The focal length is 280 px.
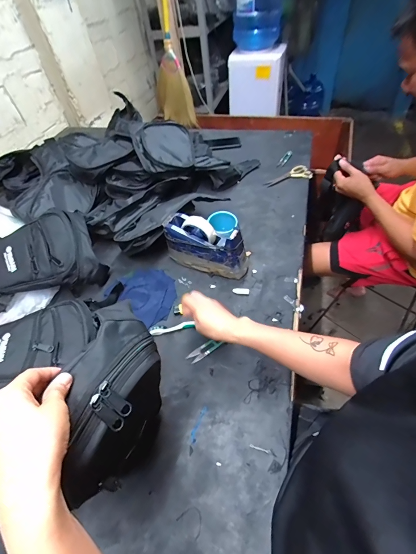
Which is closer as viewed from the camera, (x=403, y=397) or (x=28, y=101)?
(x=403, y=397)

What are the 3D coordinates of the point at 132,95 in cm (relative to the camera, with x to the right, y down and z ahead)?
(-50.7, -122.3, 185.8)

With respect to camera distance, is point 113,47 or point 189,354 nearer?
point 189,354

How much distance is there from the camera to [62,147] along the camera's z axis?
92.8cm

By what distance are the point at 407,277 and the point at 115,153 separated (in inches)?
39.33

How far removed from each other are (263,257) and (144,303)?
12.64 inches

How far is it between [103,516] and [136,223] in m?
0.641

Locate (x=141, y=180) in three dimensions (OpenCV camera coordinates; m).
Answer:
(-0.206, -0.300, 0.858)

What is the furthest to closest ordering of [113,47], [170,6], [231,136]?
1. [113,47]
2. [170,6]
3. [231,136]

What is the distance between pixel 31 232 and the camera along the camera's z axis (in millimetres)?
652

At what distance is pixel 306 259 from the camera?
3.346ft

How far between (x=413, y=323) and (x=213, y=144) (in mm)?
1253

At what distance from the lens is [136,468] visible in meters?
0.439

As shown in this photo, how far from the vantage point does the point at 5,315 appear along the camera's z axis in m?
0.653

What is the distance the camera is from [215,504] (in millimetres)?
401

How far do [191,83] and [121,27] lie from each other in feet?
1.599

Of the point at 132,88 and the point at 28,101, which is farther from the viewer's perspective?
the point at 132,88

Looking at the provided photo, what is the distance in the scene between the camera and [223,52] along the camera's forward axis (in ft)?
6.626

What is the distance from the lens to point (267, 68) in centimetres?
147.2

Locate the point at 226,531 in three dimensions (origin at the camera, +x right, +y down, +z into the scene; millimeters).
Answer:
(25, 349, 380)

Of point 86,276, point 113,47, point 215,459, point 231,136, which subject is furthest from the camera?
point 113,47

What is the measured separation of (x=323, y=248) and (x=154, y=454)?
786 mm

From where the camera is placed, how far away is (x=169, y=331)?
592 mm
